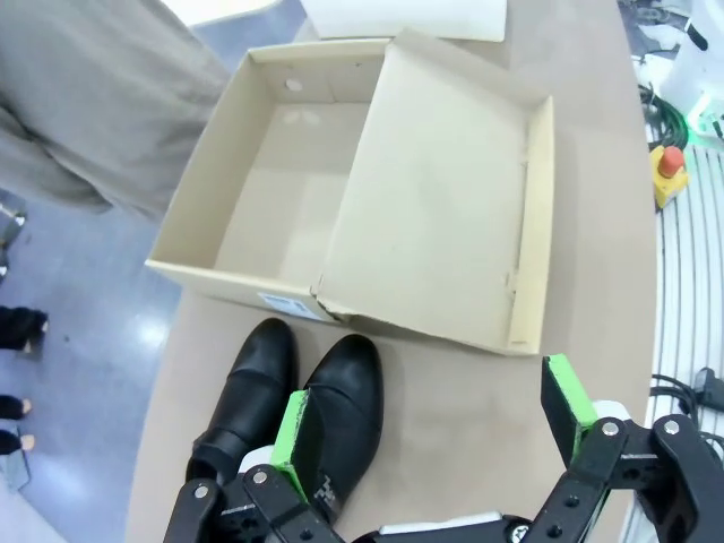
depth at point 224,216 - 53 centimetres.
distance to point 151,281 minus distance to point 370,223 - 132 centimetres.
point 714,368 depth (from camera) - 45 centimetres.
lens-to-point 182,256 distance - 47 centimetres.
lens-to-point 40,231 distance - 210 centimetres.
depth reading for point 609,296 - 41 centimetres.
